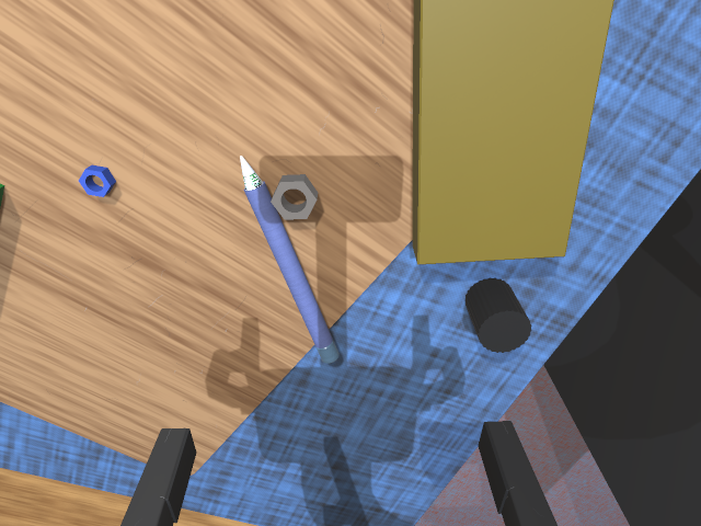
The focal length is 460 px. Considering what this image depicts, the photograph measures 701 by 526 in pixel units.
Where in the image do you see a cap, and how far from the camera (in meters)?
[497,316], 0.232 meters

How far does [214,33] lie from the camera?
0.195 m

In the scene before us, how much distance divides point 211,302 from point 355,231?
93 mm

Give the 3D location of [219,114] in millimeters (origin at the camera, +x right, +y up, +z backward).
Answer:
(-60, 68, -211)

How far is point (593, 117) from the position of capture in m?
0.215

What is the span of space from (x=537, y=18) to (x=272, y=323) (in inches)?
7.76

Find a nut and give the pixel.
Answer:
(289, 207)

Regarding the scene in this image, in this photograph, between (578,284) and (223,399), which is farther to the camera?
(223,399)

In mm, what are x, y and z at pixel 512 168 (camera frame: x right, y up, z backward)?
(70, 41, -201)

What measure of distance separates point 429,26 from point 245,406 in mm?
244

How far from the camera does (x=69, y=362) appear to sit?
28.4cm

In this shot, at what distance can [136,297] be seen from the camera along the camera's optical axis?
260 mm

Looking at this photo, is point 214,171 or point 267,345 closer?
point 214,171

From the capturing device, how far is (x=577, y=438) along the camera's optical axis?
1.479 metres

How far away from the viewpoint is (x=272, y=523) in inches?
14.60

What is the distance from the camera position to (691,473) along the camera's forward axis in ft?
1.662

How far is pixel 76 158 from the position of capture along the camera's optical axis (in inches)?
8.69

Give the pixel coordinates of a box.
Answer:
(501, 124)

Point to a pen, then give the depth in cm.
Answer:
[288, 262], 23.8 cm

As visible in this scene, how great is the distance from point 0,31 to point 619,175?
11.30 inches

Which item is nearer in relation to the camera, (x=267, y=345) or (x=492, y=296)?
(x=492, y=296)
